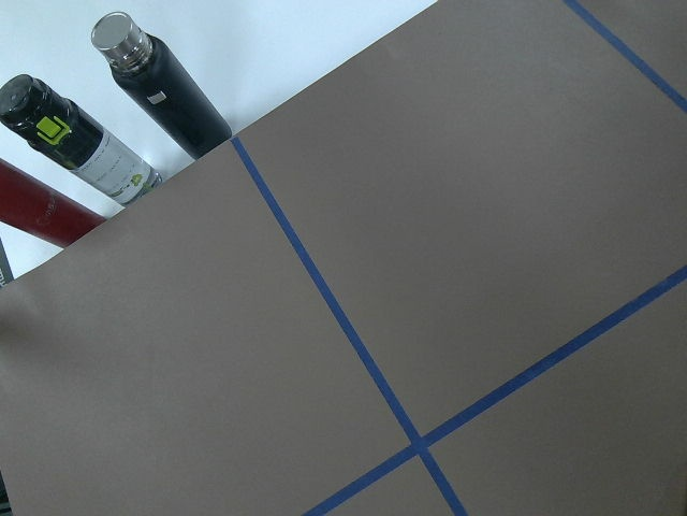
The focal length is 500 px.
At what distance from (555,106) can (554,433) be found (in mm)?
329

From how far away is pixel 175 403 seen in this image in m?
0.521

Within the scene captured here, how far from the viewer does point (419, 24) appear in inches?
23.41

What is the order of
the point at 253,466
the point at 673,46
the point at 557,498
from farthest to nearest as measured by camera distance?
the point at 673,46
the point at 253,466
the point at 557,498

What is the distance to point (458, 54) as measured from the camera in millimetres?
571

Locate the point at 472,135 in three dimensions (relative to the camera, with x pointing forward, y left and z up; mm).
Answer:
(537, -139, 134)

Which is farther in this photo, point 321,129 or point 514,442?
point 321,129

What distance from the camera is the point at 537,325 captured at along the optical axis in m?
0.468

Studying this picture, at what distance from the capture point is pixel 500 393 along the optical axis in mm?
458

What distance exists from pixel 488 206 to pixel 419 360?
172 mm

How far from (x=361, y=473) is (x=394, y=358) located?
0.110 meters

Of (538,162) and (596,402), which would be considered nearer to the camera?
(596,402)

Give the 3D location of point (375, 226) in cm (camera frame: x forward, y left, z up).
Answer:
(53.2, -3.4, 3.6)

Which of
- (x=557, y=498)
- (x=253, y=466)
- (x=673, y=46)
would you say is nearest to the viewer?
(x=557, y=498)

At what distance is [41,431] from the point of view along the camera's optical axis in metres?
0.544

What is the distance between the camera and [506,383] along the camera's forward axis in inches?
18.09

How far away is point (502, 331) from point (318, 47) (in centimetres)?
48.5

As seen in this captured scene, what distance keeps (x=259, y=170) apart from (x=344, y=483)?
0.348m

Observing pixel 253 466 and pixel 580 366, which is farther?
pixel 253 466

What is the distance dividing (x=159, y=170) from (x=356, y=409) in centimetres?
45.4

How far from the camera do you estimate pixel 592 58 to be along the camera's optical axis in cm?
53.5

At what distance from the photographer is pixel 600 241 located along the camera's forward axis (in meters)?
0.478

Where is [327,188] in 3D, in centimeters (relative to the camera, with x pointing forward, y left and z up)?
(55.6, 1.7, 8.0)
